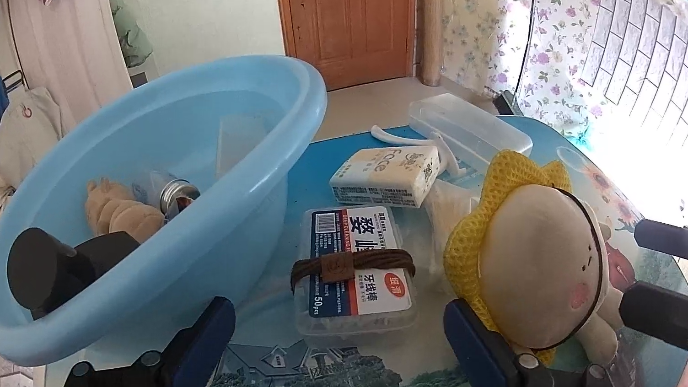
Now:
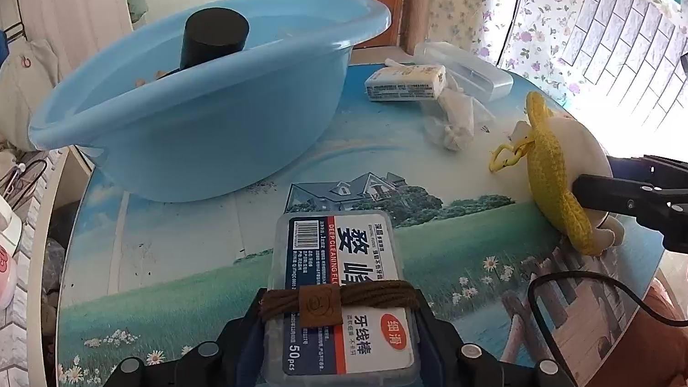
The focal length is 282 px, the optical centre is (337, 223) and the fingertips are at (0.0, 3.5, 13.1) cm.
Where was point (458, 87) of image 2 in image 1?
[459, 167]
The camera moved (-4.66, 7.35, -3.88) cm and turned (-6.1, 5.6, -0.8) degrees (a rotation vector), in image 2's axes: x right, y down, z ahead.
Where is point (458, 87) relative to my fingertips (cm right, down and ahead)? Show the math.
Match in image 1: (459, 167)
Lens distortion: too large to triangulate
Depth by eye ≈ 23.8 cm
Right of the camera ≈ 12.0 cm
Down from the camera ≈ -13.5 cm
Offset = (right, down, depth) - fingertips = (12.0, -13.5, 23.8) - (0.0, 3.5, 13.1) = (12.0, -17.0, 10.7) cm
Between the fingers? no
